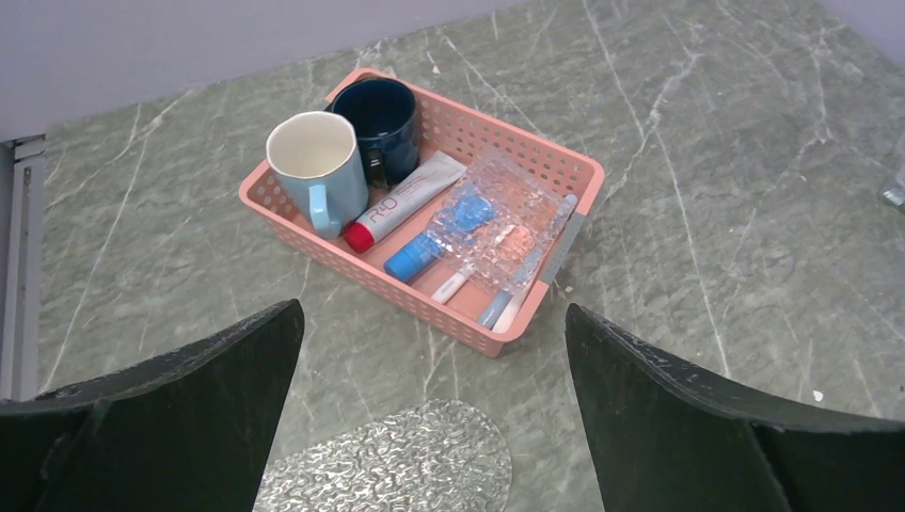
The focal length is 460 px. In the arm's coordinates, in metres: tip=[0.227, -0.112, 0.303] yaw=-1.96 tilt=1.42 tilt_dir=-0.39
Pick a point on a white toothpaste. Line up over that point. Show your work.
White toothpaste: pixel (438, 173)
Where the gripper would land: (439, 447)
Gap right in the picture ≈ -0.008 m
Gap up in the picture ≈ 0.291 m
Picture right, in the arm's axes = (cos(yaw), sin(yaw)) = (cos(-1.96), sin(-1.96)) = (-0.379, -0.925)
Picture up, in the arm's axes = (-sin(yaw), cos(yaw)) = (0.925, -0.379)
Move = gap right × picture right + gap up × picture up = -0.008 × (-0.379, -0.925) + 0.291 × (0.925, -0.379) = (0.272, -0.103) m
New position = tip + move = (0.227, -0.112) + (0.272, -0.103) = (0.499, -0.215) m
Distance to move = √(0.272² + (-0.103)²) = 0.291 m
Already lined up (within 0.02 m)? 0.291 ≥ 0.02, so no
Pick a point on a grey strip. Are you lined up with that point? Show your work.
Grey strip: pixel (423, 461)
Where the gripper would land: (439, 447)
Gap right in the picture ≈ -0.014 m
Gap up in the picture ≈ -0.011 m
Picture right, in the arm's axes = (cos(yaw), sin(yaw)) = (cos(-1.96), sin(-1.96)) = (-0.379, -0.925)
Picture up, in the arm's axes = (-sin(yaw), cos(yaw)) = (0.925, -0.379)
Move = gap right × picture right + gap up × picture up = -0.014 × (-0.379, -0.925) + (-0.011) × (0.925, -0.379) = (-0.005, 0.017) m
New position = tip + move = (0.227, -0.112) + (-0.005, 0.017) = (0.222, -0.095) m
Distance to move = √((-0.005)² + 0.017²) = 0.018 m
Lined up (within 0.02 m)? 0.018 < 0.02, so yes
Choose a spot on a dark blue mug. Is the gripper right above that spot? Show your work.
Dark blue mug: pixel (378, 106)
Where the gripper would land: (439, 447)
Gap right in the picture ≈ -0.076 m
Gap up in the picture ≈ 0.346 m
Picture right, in the arm's axes = (cos(yaw), sin(yaw)) = (cos(-1.96), sin(-1.96)) = (-0.379, -0.925)
Picture up, in the arm's axes = (-sin(yaw), cos(yaw)) = (0.925, -0.379)
Move = gap right × picture right + gap up × picture up = -0.076 × (-0.379, -0.925) + 0.346 × (0.925, -0.379) = (0.349, -0.061) m
New position = tip + move = (0.227, -0.112) + (0.349, -0.061) = (0.576, -0.173) m
Distance to move = √(0.349² + (-0.061)²) = 0.354 m
Lined up (within 0.02 m)? 0.354 ≥ 0.02, so no
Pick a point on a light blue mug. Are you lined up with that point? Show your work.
Light blue mug: pixel (312, 146)
Where the gripper would land: (439, 447)
Gap right in the picture ≈ -0.131 m
Gap up in the picture ≈ 0.263 m
Picture right, in the arm's axes = (cos(yaw), sin(yaw)) = (cos(-1.96), sin(-1.96)) = (-0.379, -0.925)
Picture up, in the arm's axes = (-sin(yaw), cos(yaw)) = (0.925, -0.379)
Move = gap right × picture right + gap up × picture up = -0.131 × (-0.379, -0.925) + 0.263 × (0.925, -0.379) = (0.293, 0.021) m
New position = tip + move = (0.227, -0.112) + (0.293, 0.021) = (0.520, -0.091) m
Distance to move = √(0.293² + 0.021²) = 0.294 m
Lined up (within 0.02 m)? 0.294 ≥ 0.02, so no
